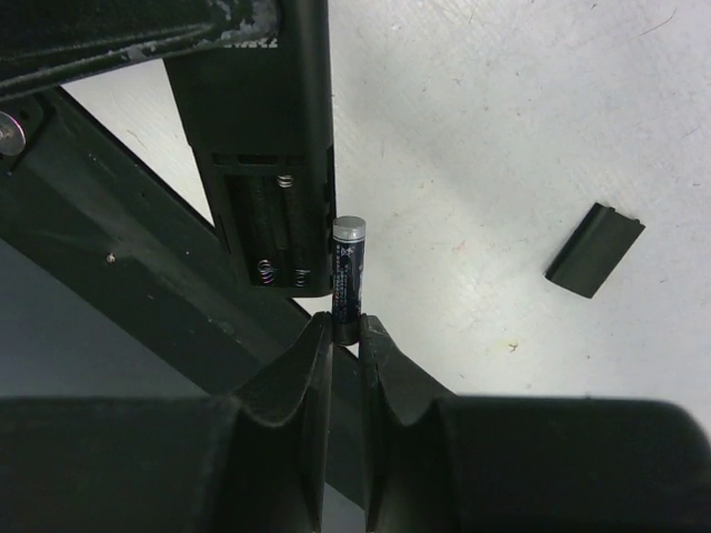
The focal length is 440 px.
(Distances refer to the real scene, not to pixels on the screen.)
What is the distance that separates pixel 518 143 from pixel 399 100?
80 mm

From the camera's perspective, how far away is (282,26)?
91 mm

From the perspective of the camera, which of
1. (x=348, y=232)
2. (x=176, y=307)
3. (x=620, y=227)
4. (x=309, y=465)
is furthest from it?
(x=176, y=307)

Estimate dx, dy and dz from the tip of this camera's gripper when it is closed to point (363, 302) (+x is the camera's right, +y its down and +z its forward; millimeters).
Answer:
(11, 11, 194)

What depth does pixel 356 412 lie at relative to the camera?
15.74 inches

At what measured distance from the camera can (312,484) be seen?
66mm

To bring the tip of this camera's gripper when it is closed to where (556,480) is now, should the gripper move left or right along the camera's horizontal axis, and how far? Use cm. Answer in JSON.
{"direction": "right", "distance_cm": 1.7}

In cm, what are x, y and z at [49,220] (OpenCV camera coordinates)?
(-23.0, -3.4, 32.8)

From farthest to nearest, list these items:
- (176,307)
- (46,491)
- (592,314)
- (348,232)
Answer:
(176,307) > (592,314) > (348,232) > (46,491)

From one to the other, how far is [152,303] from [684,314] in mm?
415

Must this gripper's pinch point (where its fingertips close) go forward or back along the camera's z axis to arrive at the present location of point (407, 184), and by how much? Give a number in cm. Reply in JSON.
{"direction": "forward", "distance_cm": 14.5}

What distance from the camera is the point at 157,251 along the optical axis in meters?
0.34

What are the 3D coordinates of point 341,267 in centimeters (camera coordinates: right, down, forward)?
(-0.3, 0.1, 13.1)

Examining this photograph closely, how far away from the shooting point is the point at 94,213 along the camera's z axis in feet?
1.06

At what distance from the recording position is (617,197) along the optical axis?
0.29 meters

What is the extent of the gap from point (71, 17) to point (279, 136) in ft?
0.15

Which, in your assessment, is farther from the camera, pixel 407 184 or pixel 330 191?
pixel 407 184

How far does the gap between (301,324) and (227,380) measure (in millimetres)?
97

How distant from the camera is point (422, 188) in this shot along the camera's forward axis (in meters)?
0.29

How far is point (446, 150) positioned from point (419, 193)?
3.3cm

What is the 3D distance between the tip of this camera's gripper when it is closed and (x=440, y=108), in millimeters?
176

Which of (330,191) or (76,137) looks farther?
(76,137)

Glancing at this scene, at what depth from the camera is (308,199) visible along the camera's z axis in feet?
0.41

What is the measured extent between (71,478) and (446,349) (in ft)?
1.14

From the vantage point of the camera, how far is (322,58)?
0.10 metres

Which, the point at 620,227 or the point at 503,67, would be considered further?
the point at 620,227

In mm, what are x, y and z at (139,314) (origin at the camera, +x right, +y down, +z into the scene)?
(-179, 42, 365)
